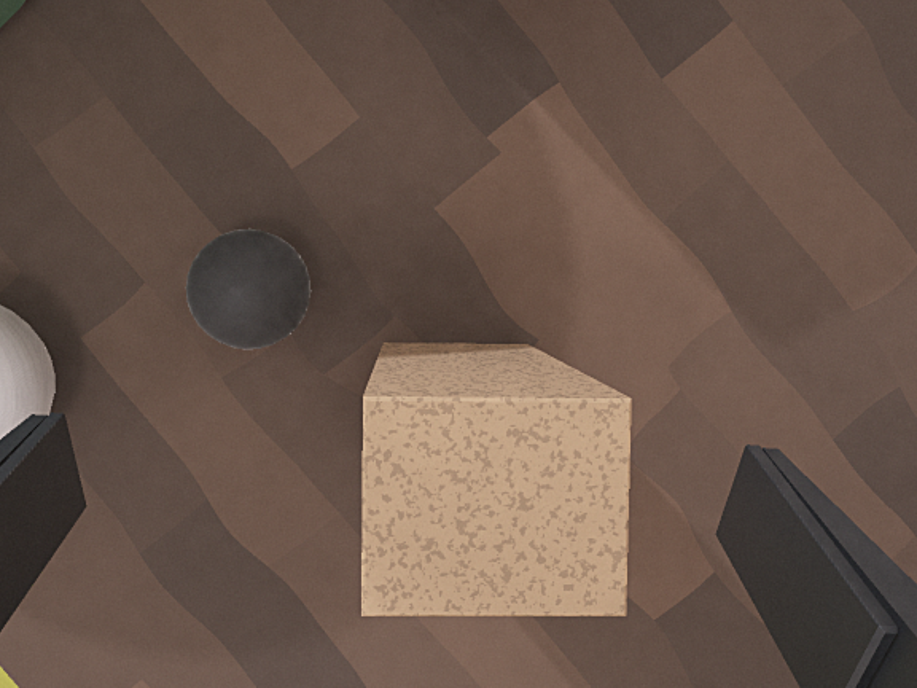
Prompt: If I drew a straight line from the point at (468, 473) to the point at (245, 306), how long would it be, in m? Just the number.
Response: 0.10

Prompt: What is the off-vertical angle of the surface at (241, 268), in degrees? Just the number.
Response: 69

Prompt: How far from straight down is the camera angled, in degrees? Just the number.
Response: 7

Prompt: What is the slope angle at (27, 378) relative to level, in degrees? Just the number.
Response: 81

